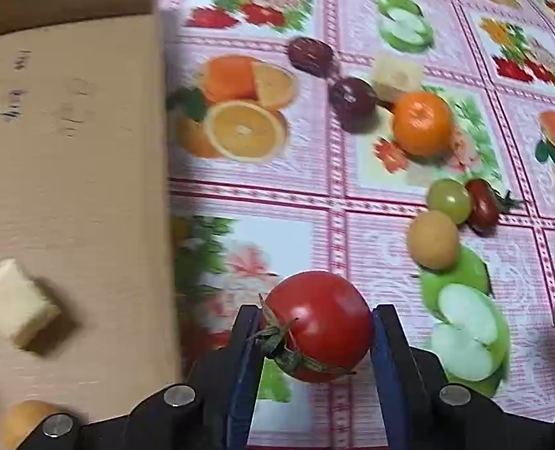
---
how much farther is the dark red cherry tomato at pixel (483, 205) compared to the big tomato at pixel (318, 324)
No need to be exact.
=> About 4 inches
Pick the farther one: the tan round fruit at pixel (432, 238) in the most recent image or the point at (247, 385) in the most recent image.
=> The tan round fruit at pixel (432, 238) in the most recent image
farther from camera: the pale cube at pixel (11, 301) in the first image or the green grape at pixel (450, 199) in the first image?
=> The green grape
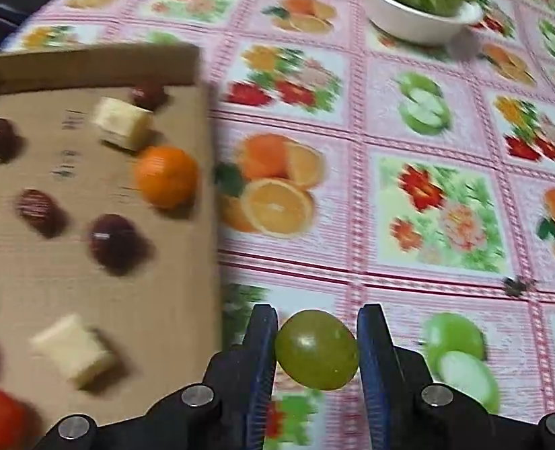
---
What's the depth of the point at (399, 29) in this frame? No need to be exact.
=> About 15 inches
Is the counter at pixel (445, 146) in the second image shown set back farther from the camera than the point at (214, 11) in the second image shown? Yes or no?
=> No
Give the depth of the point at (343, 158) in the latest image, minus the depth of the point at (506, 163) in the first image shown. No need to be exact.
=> 2 inches
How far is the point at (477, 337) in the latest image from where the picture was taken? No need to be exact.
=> About 9 inches
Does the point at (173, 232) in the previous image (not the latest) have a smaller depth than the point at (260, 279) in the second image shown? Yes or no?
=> Yes
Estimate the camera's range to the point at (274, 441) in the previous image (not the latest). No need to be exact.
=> About 6 inches
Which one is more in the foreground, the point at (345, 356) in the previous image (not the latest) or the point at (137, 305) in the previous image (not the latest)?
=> The point at (345, 356) in the previous image (not the latest)
